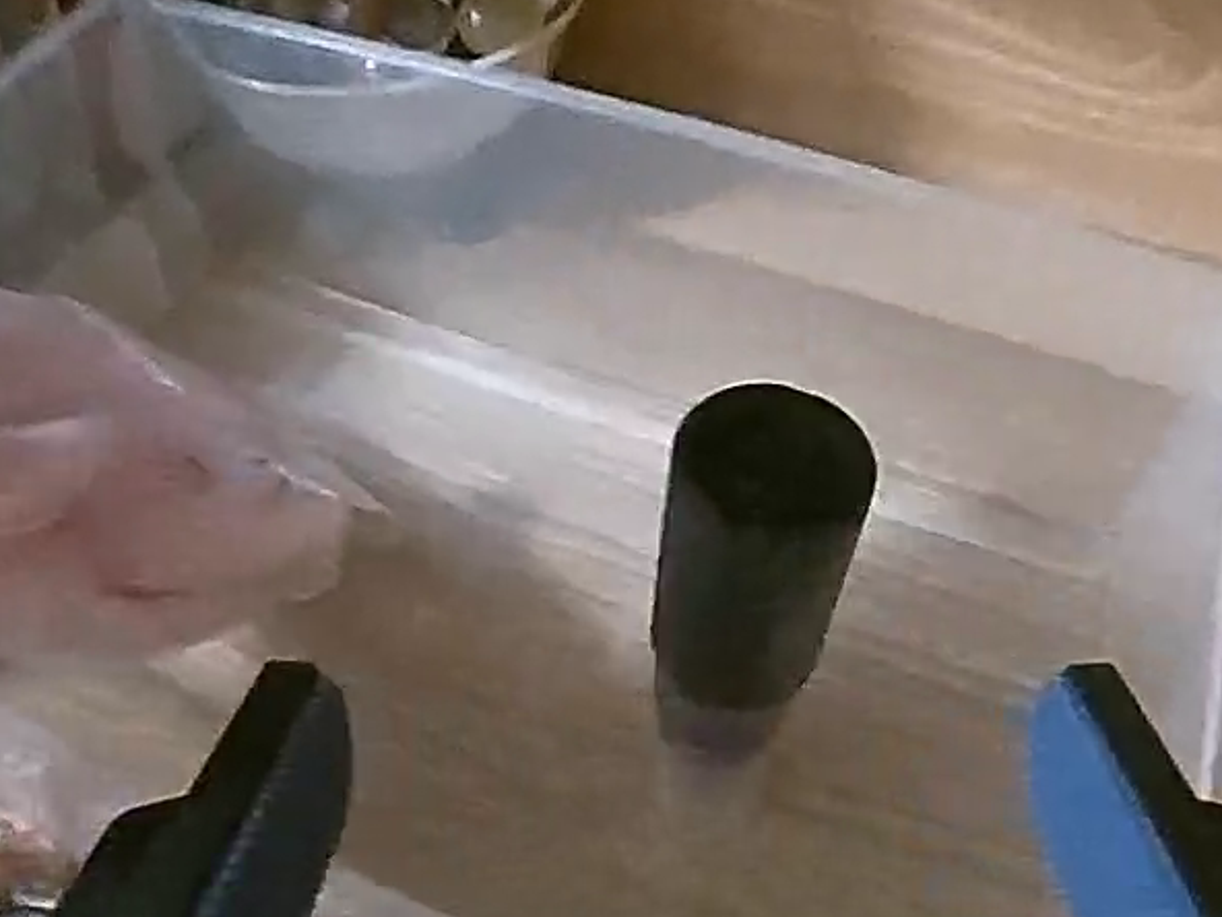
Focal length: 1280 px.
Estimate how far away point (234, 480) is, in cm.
20.5
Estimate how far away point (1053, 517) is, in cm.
26.6
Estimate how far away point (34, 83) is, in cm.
24.4
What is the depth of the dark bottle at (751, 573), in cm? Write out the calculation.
True span ≈ 2.4 cm
Edges: (658, 561), (844, 586)
Span in pixels = √((844 - 658)² + (586 - 561)²) = 188 px
Depth = focal length × true span / span in pixels = 1280 × 2.4 / 188 = 16.3 cm
